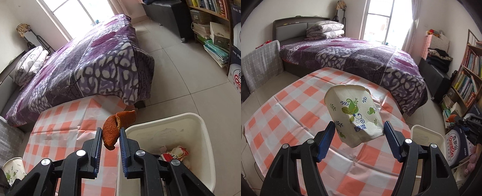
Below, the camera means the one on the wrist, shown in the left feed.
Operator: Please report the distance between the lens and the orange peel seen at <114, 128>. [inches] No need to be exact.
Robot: 5 in
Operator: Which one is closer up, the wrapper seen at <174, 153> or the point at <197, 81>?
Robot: the wrapper seen at <174, 153>
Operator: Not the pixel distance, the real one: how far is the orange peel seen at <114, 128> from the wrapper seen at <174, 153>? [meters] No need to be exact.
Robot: 0.34 m
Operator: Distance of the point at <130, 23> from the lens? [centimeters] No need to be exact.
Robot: 85 cm
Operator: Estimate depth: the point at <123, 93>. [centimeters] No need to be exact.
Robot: 46 cm
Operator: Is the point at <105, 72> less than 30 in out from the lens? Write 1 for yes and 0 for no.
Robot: 1
